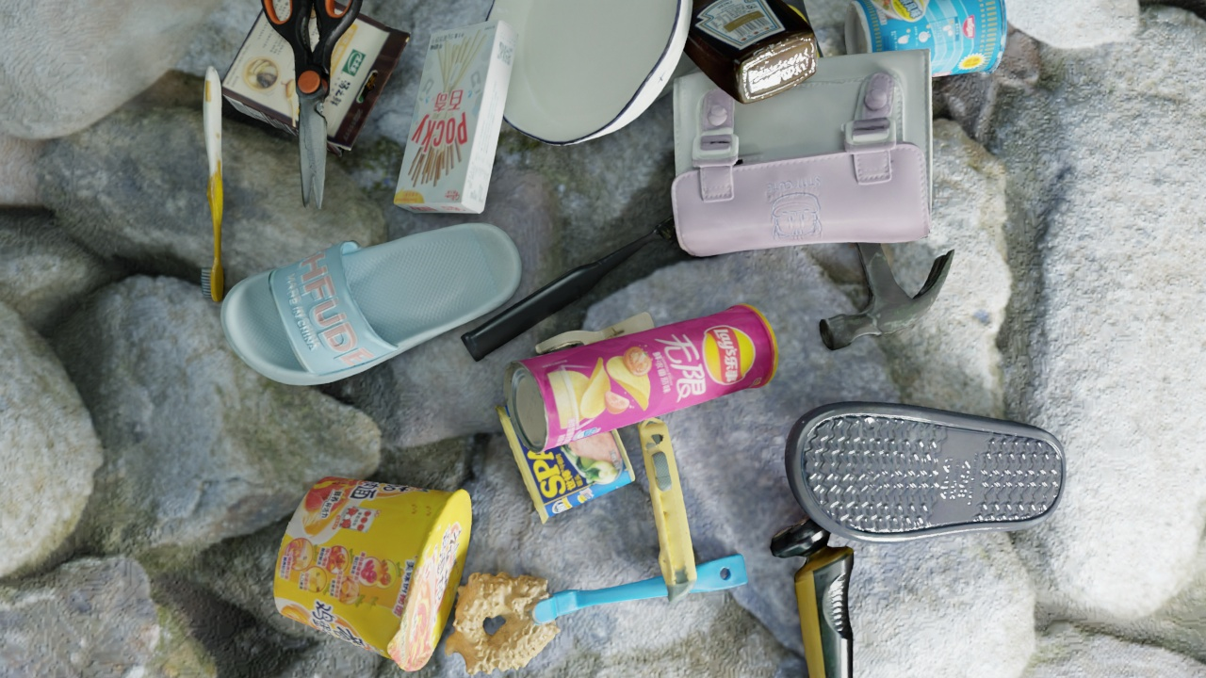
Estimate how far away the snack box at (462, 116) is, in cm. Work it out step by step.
Edge pixels: (478, 24), (436, 213)
Actual span across the view ≈ 16.1 cm
Apparent span = √((478 − 436)² + (213 − 24)²) = 194 px
Focal length ≈ 860 px
Distance = focal length × actual span ÷ apparent span = 860 × 16.1 ÷ 194 = 71.4 cm
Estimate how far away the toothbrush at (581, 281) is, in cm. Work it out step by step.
Edge pixels: (466, 350), (673, 225)
Actual span across the view ≈ 20.5 cm
Apparent span = √((673 − 466)² + (350 − 225)²) = 242 px
Distance = focal length × actual span ÷ apparent span = 860 × 20.5 ÷ 242 = 72.9 cm
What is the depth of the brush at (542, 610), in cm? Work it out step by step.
Edge pixels: (456, 604), (746, 583)
Actual span across the view ≈ 23.7 cm
Apparent span = √((746 − 456)² + (604 − 583)²) = 291 px
Distance = focal length × actual span ÷ apparent span = 860 × 23.7 ÷ 291 = 70.0 cm
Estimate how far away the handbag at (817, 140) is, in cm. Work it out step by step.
Edge pixels: (673, 148), (932, 148)
Actual span across the view ≈ 20.7 cm
Apparent span = 932 − 673 = 259 px
Distance = focal length × actual span ÷ apparent span = 860 × 20.7 ÷ 259 = 68.7 cm
